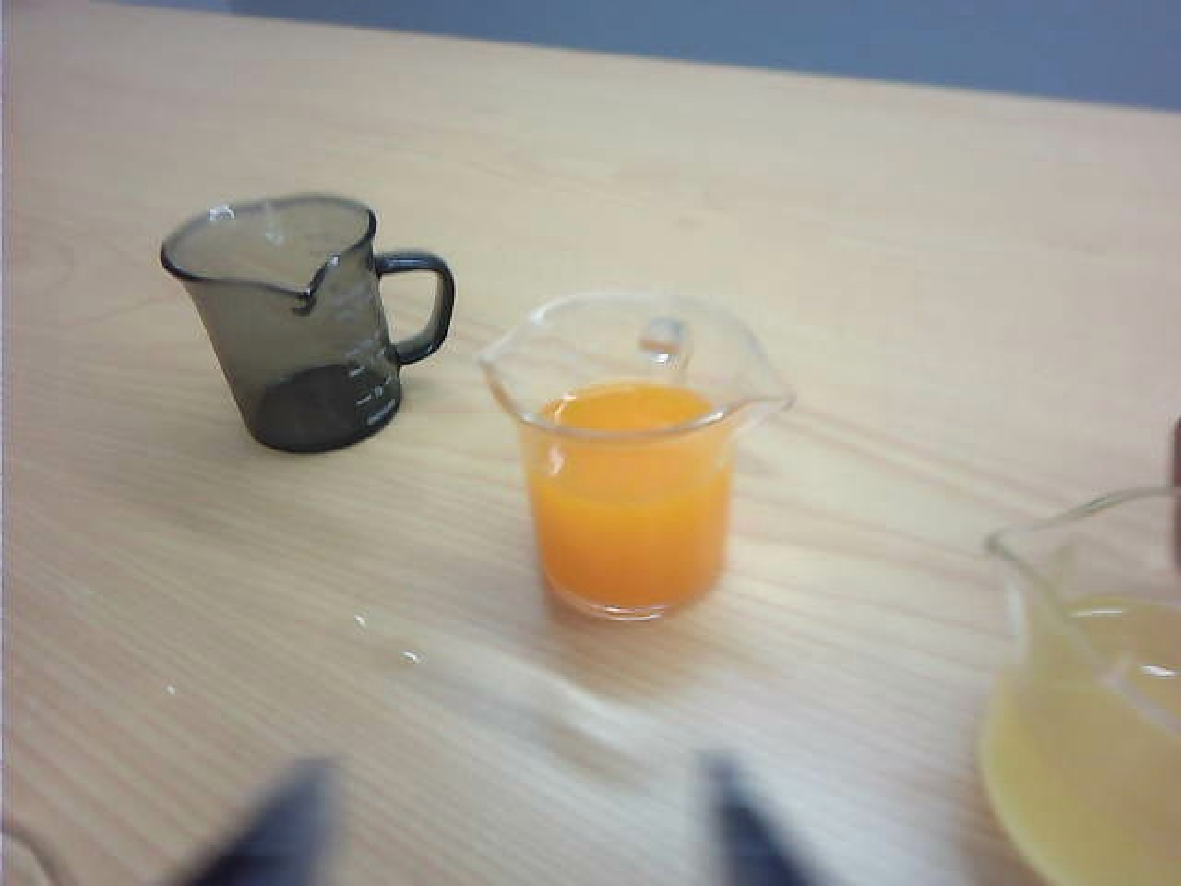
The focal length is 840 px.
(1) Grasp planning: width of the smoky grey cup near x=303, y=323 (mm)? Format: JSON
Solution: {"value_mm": 69}
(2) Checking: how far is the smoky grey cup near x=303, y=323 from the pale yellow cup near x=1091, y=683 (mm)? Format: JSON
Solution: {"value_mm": 208}
